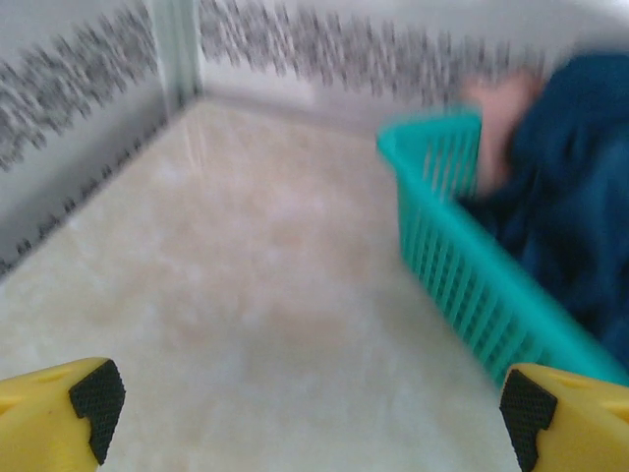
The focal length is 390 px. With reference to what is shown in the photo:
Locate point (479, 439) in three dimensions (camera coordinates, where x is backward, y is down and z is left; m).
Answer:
(-0.227, 0.118, -0.102)

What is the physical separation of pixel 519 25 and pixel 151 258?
1.323 ft

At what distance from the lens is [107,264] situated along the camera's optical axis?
29.4 cm

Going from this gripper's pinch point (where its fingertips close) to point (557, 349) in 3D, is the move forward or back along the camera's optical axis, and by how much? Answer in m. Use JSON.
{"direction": "forward", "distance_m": 0.067}

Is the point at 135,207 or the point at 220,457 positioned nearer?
the point at 220,457

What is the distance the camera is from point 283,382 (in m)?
0.242

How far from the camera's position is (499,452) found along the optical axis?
0.730 ft

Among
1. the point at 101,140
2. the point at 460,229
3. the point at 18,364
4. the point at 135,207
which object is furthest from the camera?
the point at 101,140

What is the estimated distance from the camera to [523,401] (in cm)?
8.6

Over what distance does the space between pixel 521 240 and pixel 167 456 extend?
0.255 m

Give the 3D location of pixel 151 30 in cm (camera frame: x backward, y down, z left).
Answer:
(-42.9, -23.3, 17.5)

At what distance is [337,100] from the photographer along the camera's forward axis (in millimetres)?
474

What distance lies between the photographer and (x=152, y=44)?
1.434 feet

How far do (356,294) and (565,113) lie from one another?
189mm

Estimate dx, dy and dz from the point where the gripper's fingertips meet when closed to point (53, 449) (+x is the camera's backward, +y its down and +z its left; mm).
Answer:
(22, 5, 49)

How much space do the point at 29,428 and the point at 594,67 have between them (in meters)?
0.350

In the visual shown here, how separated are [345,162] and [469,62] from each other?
169 mm

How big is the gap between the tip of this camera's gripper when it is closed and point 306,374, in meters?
0.161

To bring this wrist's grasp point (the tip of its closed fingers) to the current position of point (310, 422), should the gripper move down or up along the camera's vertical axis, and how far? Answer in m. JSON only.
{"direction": "down", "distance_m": 0.073}

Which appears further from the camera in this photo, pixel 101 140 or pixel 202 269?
pixel 101 140

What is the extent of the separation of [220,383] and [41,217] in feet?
0.809

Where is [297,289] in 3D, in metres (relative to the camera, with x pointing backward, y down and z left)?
(-0.292, 0.038, 0.008)

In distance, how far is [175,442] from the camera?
213mm

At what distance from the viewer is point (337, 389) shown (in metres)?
0.241

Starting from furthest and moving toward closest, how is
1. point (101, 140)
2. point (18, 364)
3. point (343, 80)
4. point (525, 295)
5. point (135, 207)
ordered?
point (343, 80) > point (101, 140) > point (135, 207) > point (18, 364) > point (525, 295)

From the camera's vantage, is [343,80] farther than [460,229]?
Yes

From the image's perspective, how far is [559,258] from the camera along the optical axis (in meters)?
0.235
